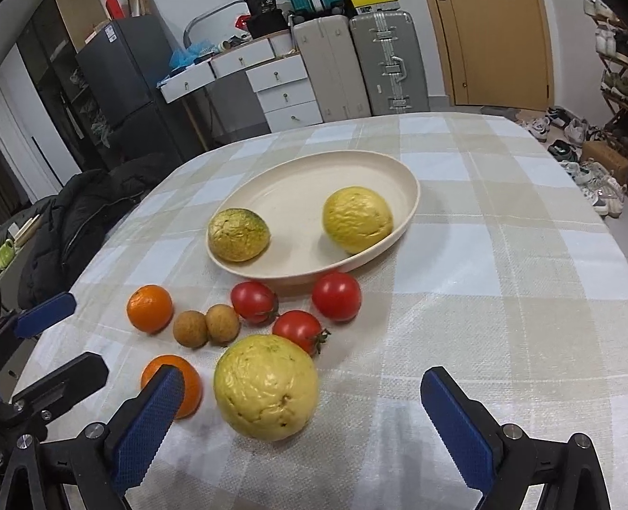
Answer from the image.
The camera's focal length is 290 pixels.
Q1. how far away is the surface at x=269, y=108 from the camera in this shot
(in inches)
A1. 68.8

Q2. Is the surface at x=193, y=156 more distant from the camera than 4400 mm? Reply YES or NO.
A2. NO

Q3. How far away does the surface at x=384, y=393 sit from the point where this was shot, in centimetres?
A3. 14.6

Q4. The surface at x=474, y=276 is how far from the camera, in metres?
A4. 0.187

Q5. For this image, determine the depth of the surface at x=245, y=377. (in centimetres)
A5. 11.9

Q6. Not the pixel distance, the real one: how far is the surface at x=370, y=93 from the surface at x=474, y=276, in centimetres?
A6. 173.2

